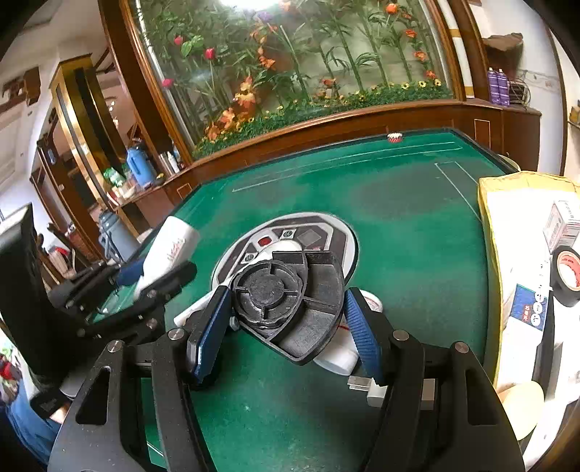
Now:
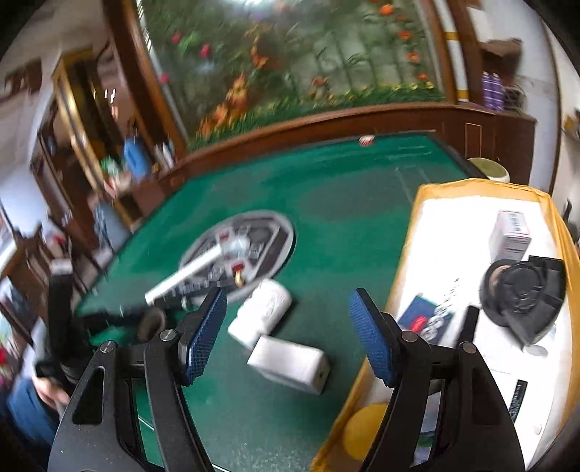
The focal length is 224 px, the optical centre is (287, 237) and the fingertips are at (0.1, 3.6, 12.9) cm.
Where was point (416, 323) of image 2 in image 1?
[526, 310]
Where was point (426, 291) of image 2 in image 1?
[521, 279]
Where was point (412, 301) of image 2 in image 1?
[515, 289]
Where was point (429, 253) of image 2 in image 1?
[511, 243]
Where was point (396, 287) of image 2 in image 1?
[496, 277]
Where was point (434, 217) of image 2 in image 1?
[502, 209]
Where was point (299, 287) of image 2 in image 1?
[381, 288]
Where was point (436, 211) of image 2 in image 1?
[502, 203]
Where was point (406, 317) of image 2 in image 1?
[517, 305]
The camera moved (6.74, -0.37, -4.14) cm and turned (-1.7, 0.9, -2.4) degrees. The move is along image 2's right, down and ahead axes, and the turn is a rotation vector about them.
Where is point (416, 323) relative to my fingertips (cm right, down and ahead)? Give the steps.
Same point in image 1: (526, 310)
Lens distortion: too large to triangulate
Estimated depth ≈ 12.0 cm
Right of the camera ≈ 8.4 cm
Down from the camera ≈ 5.5 cm
Offset = (right, down, depth) − fingertips = (8.4, 5.5, 12.0) − (0.1, 3.6, 12.9) = (8.3, 1.9, -0.9) cm
Between the fingers? no
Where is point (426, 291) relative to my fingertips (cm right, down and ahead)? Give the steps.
Same point in image 1: (521, 279)
Lens distortion: too large to triangulate
Estimated depth ≈ 13.3 cm
Right of the camera ≈ 9.8 cm
Down from the camera ≈ 3.8 cm
Offset = (right, down, depth) − fingertips = (9.8, 3.8, 13.3) − (0.1, 3.6, 12.9) = (9.7, 0.2, 0.4) cm
Between the fingers? no
